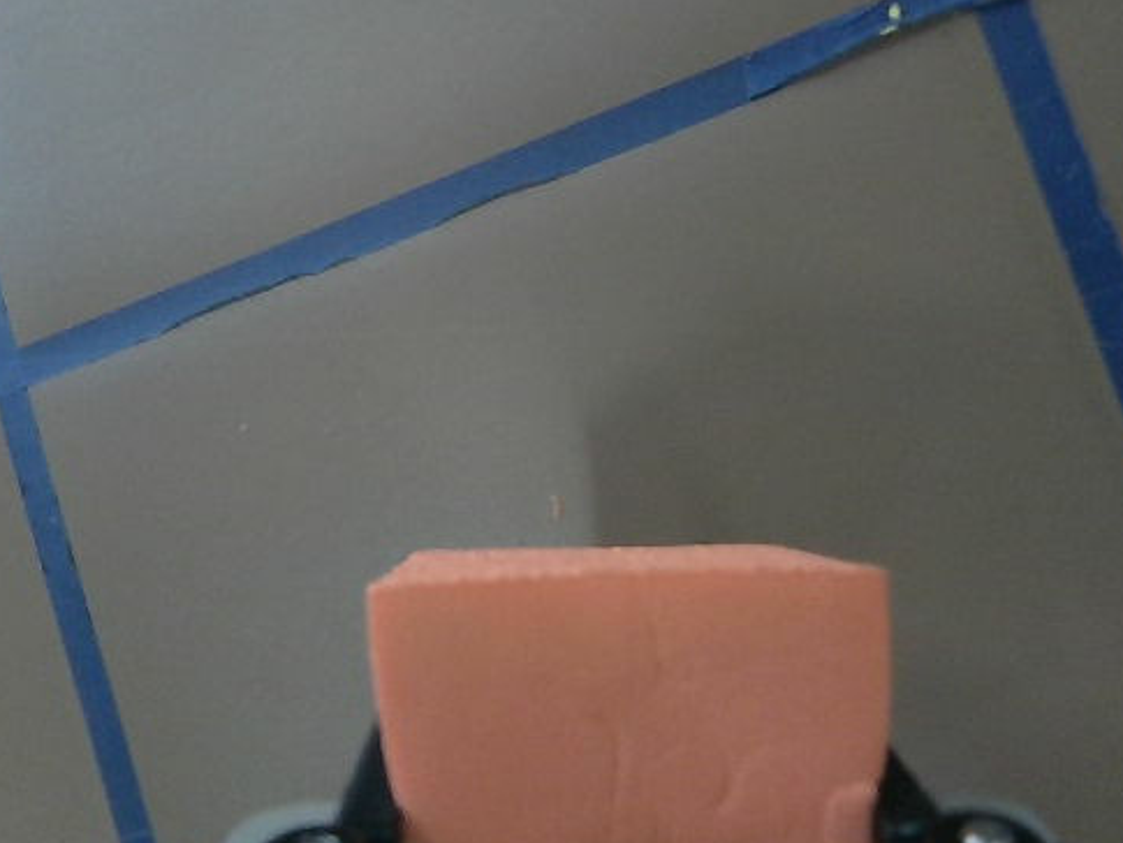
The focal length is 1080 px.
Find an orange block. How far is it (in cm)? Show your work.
Position in the image: (617, 723)
Edge pixels: (380, 724), (887, 724)
Apparent size = 887 − 380 = 507 px
Real size ≈ 6.0 cm
Depth = focal length × real size / apparent size = 1080 × 6.0 / 507 = 12.8 cm
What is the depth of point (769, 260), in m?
0.220
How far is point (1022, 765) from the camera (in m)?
0.205
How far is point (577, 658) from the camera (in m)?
0.128
